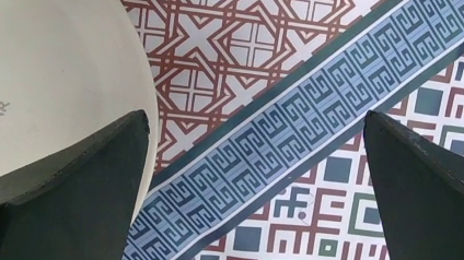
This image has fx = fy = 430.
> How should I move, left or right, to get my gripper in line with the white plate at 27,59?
left
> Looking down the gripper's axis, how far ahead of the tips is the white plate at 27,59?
1.8 in
